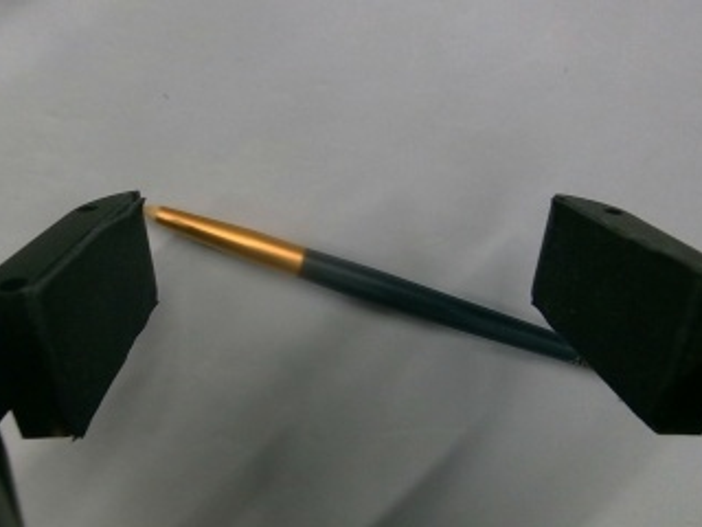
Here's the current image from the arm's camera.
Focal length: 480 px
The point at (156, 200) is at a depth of 0.111 metres.
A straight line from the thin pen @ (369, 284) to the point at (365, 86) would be 0.050 metres long.
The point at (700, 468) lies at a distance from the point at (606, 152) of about 0.088 metres.
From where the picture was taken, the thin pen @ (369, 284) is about 0.115 metres away.
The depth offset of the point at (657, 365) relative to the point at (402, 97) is -0.049 metres.
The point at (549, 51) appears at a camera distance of 0.129 metres.
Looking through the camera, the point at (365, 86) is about 0.120 metres away.
